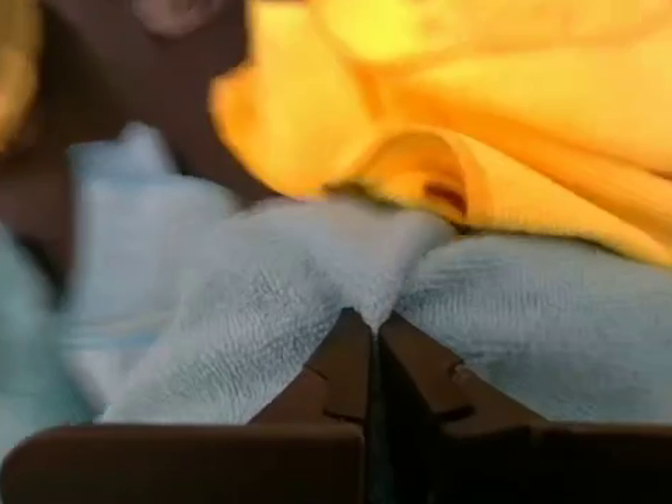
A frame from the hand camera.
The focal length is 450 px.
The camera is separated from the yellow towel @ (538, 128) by 126 millimeters.
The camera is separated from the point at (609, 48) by 132 millimeters.
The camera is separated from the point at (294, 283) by 109 millimeters.
